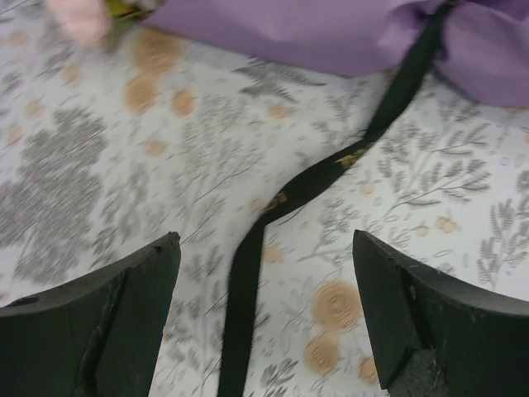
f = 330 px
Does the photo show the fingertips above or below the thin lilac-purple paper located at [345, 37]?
below
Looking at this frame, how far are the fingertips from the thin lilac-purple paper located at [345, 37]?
15.1 centimetres
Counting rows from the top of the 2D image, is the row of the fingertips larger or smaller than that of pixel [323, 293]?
smaller
